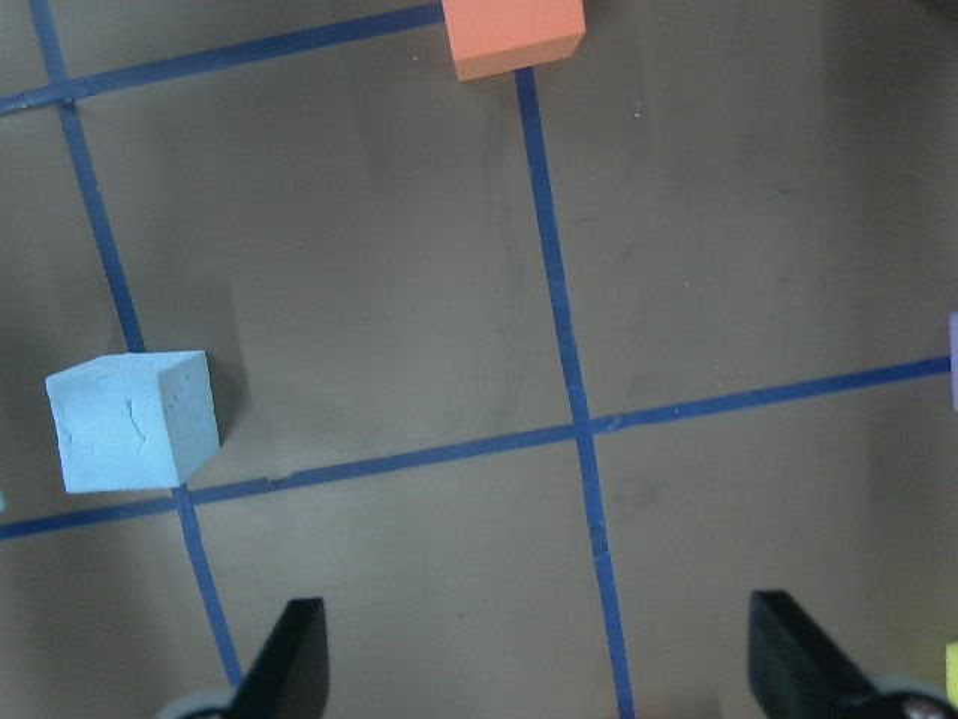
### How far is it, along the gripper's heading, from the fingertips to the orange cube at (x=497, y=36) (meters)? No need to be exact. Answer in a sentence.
The axial distance from the jaws to the orange cube at (x=497, y=36) is 0.16 m.

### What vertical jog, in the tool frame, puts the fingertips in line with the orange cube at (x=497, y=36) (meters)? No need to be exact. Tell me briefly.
Shift 0.18 m up.

